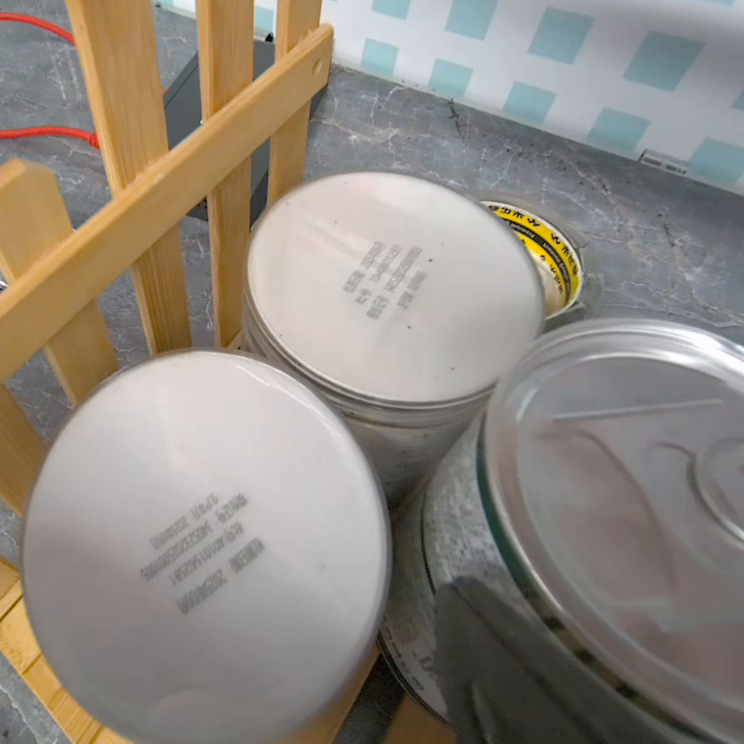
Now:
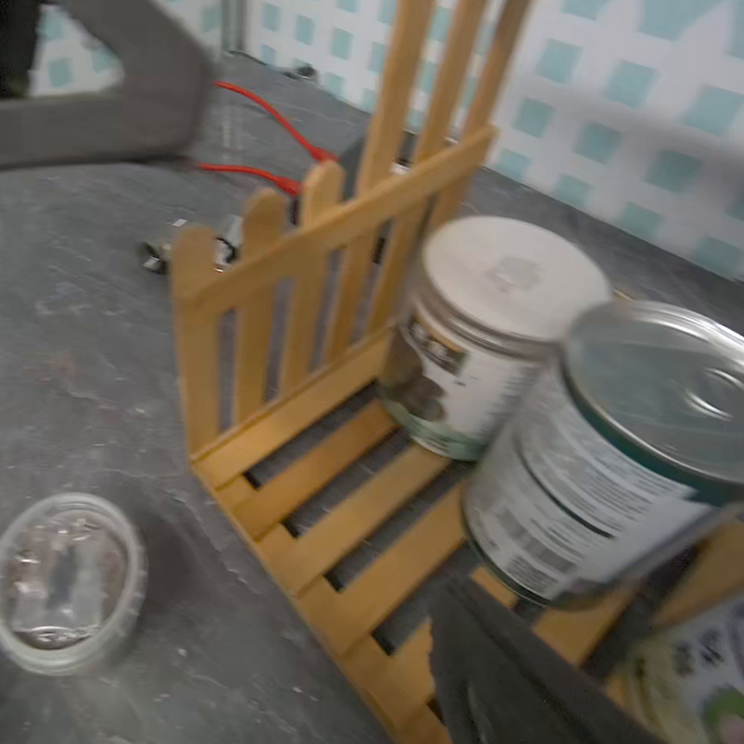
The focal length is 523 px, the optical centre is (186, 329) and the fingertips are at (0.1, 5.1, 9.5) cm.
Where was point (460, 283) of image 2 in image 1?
[308, 315]
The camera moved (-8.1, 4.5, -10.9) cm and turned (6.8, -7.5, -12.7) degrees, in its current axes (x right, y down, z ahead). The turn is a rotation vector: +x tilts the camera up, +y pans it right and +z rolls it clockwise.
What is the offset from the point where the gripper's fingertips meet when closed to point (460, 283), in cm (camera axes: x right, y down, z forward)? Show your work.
Match in image 1: (308, 315)
Lens distortion: small
Corrected for the turn = (308, 315) rotated by (-6.8, 7.5, 12.7) degrees = (377, 414)
Disparity in y = 414 − 283 = 131 px
Pixels from centre = 414 − 329 = 85 px
Depth = (focal length × move down − pixels from centre × move ahead) ÷ disparity = (523 × 4.5 − 85 × (-10.9)) ÷ 131 = (2353.5 − (-926.5)) ÷ 131 = 3280 ÷ 131 = 25.0 cm
Right of the camera ≈ 13.1 cm
Down from the camera ≈ -2.0 cm
Offset = (right, down, depth) − fingertips = (13.1, -2.0, 25.0) − (0.1, 5.1, 9.5) = (13.0, -7.1, 15.5) cm
Between the fingers? no
